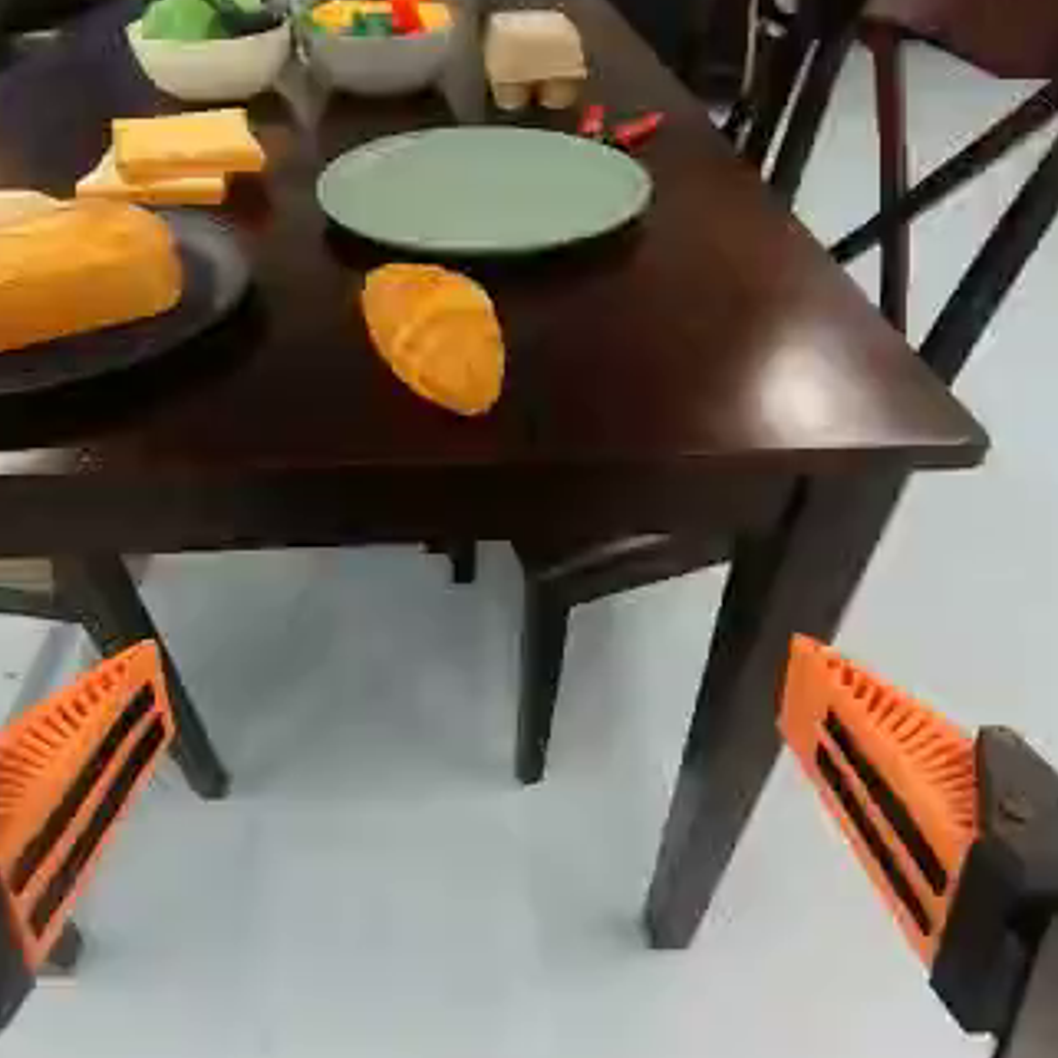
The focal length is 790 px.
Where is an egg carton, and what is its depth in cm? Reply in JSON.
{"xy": [535, 51], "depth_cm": 77.7}
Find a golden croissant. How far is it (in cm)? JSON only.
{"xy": [433, 334], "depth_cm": 40.5}
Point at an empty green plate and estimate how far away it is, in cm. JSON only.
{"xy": [489, 186], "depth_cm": 64.5}
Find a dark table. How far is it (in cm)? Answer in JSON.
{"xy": [278, 469], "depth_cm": 38.1}
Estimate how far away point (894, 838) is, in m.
0.14
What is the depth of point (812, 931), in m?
0.90
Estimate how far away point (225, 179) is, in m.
0.67
